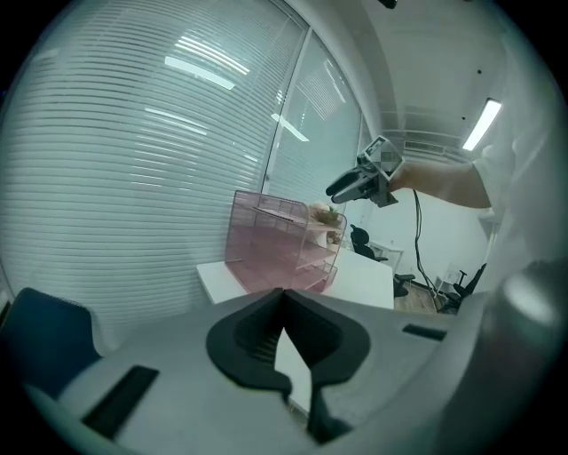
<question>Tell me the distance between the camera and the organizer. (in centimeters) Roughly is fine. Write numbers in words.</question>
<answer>Thirty centimetres.</answer>
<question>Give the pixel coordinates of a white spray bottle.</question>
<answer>Not found.</answer>
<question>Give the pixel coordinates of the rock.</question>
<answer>Not in this picture.</answer>
